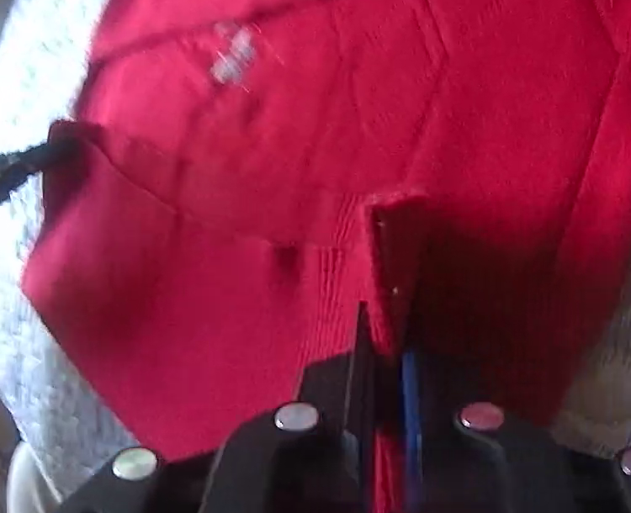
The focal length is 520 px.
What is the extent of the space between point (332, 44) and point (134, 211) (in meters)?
0.157

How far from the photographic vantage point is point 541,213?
127 millimetres

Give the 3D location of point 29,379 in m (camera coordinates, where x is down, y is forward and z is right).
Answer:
(0.117, 0.408, -0.261)

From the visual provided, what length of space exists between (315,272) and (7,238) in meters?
0.449

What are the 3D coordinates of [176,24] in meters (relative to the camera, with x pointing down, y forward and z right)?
(-0.148, 0.307, -0.096)

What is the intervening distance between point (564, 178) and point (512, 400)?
0.061 metres

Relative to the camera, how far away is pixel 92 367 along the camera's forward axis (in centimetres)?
29.8

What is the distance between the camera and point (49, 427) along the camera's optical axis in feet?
1.220

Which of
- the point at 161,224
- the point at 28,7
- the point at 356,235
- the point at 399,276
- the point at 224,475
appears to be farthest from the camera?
the point at 28,7

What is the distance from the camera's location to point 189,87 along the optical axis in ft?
0.930

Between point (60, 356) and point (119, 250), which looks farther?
point (60, 356)

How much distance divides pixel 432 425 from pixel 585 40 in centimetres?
11.4

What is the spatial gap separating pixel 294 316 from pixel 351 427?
11.0 centimetres

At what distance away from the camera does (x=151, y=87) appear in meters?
0.317

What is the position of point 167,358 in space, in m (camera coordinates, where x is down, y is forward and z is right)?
(0.051, 0.246, -0.073)

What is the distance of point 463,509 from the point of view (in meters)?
0.069

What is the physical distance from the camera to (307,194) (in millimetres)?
197

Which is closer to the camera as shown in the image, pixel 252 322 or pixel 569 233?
pixel 569 233

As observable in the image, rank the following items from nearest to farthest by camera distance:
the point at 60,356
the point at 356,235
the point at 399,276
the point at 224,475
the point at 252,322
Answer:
the point at 224,475, the point at 399,276, the point at 356,235, the point at 252,322, the point at 60,356

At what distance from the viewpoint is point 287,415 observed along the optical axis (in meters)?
0.084

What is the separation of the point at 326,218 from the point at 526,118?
8.1cm

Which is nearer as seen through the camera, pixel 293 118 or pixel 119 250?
pixel 293 118

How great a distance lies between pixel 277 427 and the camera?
8.1 centimetres
